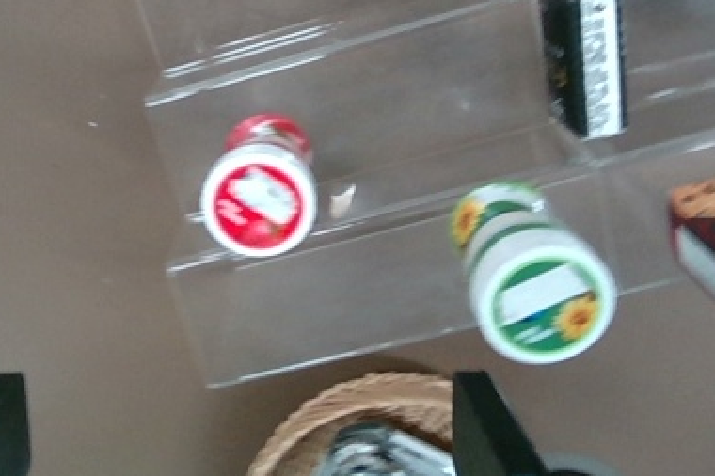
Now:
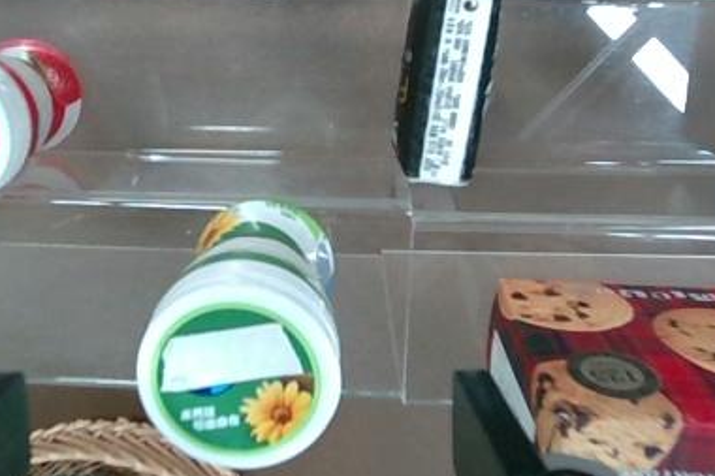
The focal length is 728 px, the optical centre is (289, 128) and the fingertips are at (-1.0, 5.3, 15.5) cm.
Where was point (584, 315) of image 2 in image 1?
out of view
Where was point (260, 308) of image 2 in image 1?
[551, 257]
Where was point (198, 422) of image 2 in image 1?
[527, 339]
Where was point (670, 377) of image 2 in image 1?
out of view
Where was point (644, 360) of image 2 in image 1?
out of view
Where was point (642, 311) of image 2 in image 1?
out of view
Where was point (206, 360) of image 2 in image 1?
[526, 299]
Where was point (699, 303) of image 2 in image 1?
out of view
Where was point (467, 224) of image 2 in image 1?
[633, 159]
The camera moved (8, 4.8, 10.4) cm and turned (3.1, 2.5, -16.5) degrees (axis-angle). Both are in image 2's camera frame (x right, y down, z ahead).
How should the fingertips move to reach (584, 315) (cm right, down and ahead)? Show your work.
Match in image 1: out of view, so can't triangulate
Depth ≈ 24.1 cm
Right of the camera = (x - centre x) * depth / focal length = (584 - 289) * 24.1 / 728 = 9.8 cm
Down from the camera = (y - centre y) * depth / focal length = (315 - 128) * 24.1 / 728 = 6.2 cm
Offset = (right, down, depth) - fingertips = (9.8, 6.2, 24.1) - (-1.0, 5.3, 15.5) = (10.8, 0.9, 8.6) cm
Would closing now pinch that exact spot? no
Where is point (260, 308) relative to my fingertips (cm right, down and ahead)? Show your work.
Match in image 1: (551, 257)
Lens distortion: small
Corrected for the turn = (551, 257) rotated by (-3.1, -2.5, 16.5) degrees = (467, 360)
Disparity in x = 467 - 260 = 207 px
Pixels from centre = 467 - 289 = 178 px
Depth = (focal length * move right - pixels from centre * move ahead) / disparity = (728 * 8 - 178 * 10.4) / 207 = (5824 - 1851.2) / 207 = 3972.8 / 207 = 19.2 cm
Right of the camera = (x - centre x) * depth / focal length = (260 - 289) * 19.2 / 728 = -0.8 cm
Down from the camera = (y - centre y) * depth / focal length = (308 - 128) * 19.2 / 728 = 4.7 cm
Offset = (right, down, depth) - fingertips = (-0.8, 4.7, 19.2) - (-1.0, 5.3, 15.5) = (0.2, -0.6, 3.7) cm
Would closing now pinch that exact spot? no
